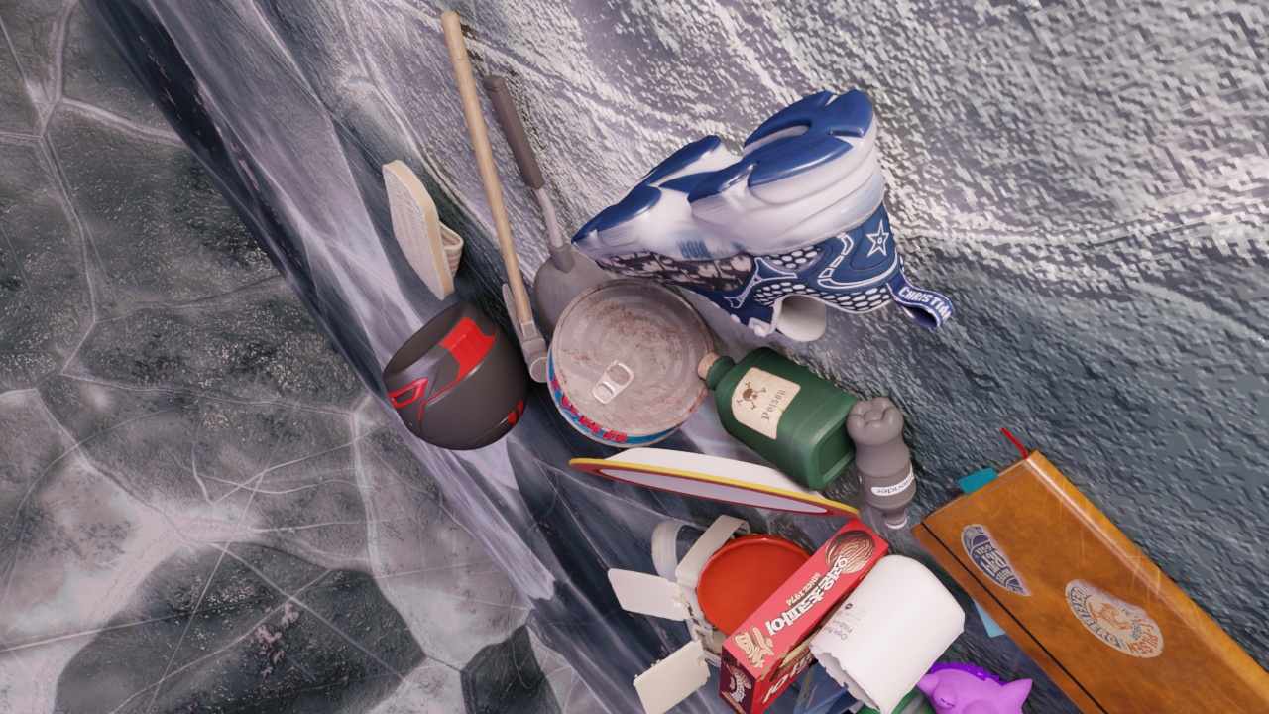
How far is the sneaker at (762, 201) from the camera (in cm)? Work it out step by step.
Opposite edges: (572, 240), (875, 119)
Actual size parallel to the image plane ≈ 19.9 cm
Apparent size = √((875 − 572)² + (240 − 119)²) = 326 px
Focal length ≈ 910 px
Distance from the camera = focal length × actual size ÷ apparent size = 910 × 19.9 ÷ 326 = 55.5 cm
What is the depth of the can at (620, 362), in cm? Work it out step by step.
Opposite edges: (630, 278), (630, 448)
Actual size parallel to the image plane ≈ 13.6 cm
Apparent size = 448 − 278 = 170 px
Distance from the camera = focal length × actual size ÷ apparent size = 910 × 13.6 ÷ 170 = 72.8 cm
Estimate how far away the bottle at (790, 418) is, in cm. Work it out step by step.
Opposite edges: (708, 368), (855, 456)
Actual size parallel to the image plane ≈ 12.4 cm
Apparent size = √((855 − 708)² + (456 − 368)²) = 171 px
Distance from the camera = focal length × actual size ÷ apparent size = 910 × 12.4 ÷ 171 = 66.0 cm
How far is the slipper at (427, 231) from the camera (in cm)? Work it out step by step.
Opposite edges: (382, 165), (457, 270)
Actual size parallel to the image plane ≈ 15.4 cm
Apparent size = √((457 − 382)² + (270 − 165)²) = 129 px
Distance from the camera = focal length × actual size ÷ apparent size = 910 × 15.4 ÷ 129 = 108.6 cm
